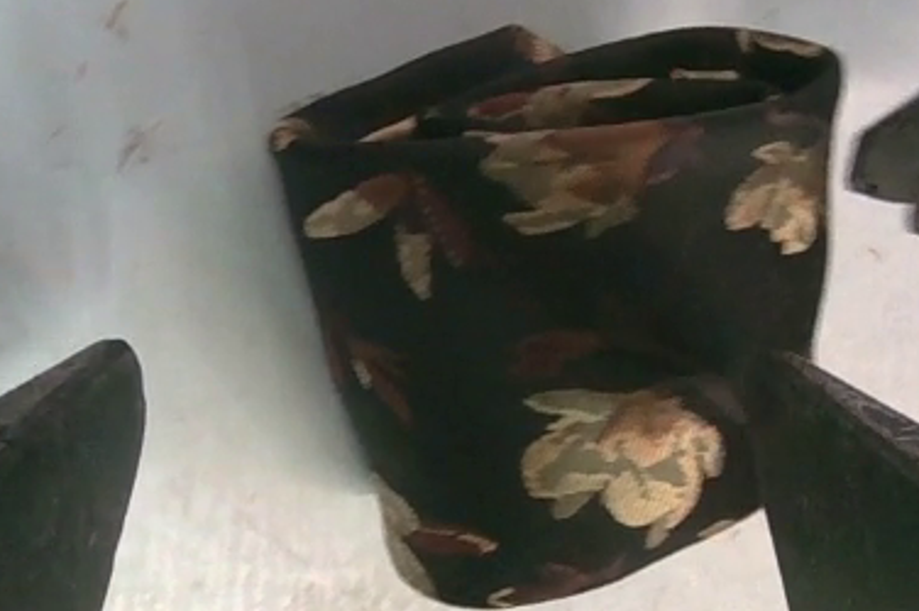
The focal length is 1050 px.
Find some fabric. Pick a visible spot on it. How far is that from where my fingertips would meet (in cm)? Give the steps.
Where the fingertips would meet: at (437, 377), depth ~ 14.9 cm
Fabric: at (558, 206), depth ~ 14.1 cm
Forward = object depth - fingertip depth = 14.1 - 14.9 = -0.8 cm
Right of the fingertips ~ 1.6 cm
Down from the fingertips ~ -2.4 cm
Straight-line distance = sqrt(forward**2 + right**2 + down**2) = sqrt((-0.8)**2 + 1.6**2 + (-2.4)**2) = 3.0 cm
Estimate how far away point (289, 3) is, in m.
0.177
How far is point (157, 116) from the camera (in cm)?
16.6
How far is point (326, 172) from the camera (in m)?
0.151
